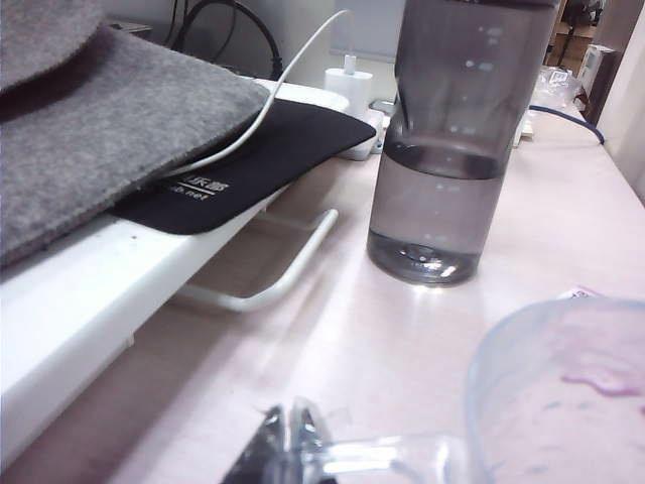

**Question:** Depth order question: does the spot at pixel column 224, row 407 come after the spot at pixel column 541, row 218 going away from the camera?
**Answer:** no

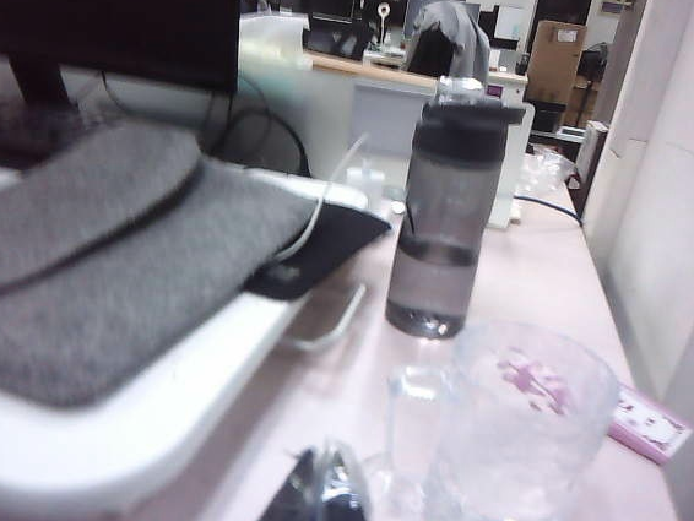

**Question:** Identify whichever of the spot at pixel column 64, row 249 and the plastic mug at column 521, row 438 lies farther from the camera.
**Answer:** the spot at pixel column 64, row 249

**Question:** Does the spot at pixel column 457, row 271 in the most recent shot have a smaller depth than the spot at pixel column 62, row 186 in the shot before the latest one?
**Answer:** no

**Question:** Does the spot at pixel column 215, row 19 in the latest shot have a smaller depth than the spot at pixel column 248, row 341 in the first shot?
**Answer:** no

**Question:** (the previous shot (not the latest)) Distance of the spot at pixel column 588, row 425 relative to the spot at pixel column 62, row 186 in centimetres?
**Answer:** around 22cm

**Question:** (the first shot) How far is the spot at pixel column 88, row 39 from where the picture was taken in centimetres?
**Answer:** around 26cm

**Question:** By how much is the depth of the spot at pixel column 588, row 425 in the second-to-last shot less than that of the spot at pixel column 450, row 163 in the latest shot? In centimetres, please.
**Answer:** 22cm

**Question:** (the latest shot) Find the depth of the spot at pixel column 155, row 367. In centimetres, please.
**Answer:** around 29cm

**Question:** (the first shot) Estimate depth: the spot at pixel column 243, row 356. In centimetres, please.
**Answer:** around 21cm

